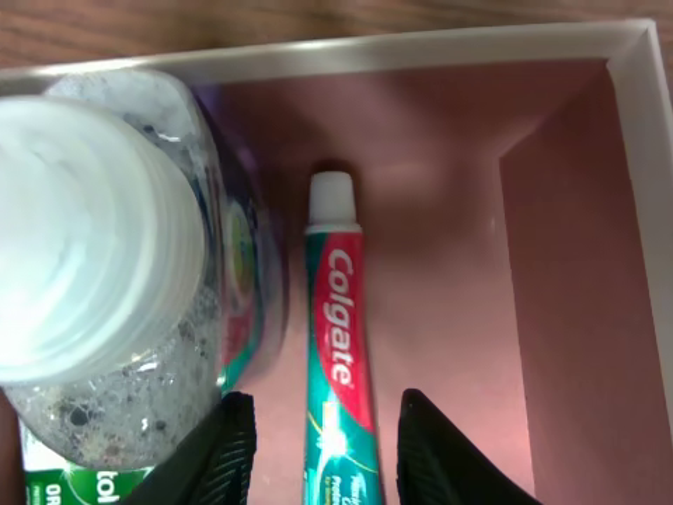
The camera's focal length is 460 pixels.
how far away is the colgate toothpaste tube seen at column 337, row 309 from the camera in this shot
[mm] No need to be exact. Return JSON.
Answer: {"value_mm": 160}
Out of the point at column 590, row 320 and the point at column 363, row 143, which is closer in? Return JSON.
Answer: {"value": "point at column 590, row 320"}
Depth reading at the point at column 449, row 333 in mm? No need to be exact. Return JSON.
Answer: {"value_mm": 182}
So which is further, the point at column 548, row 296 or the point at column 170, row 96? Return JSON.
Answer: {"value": "point at column 548, row 296"}
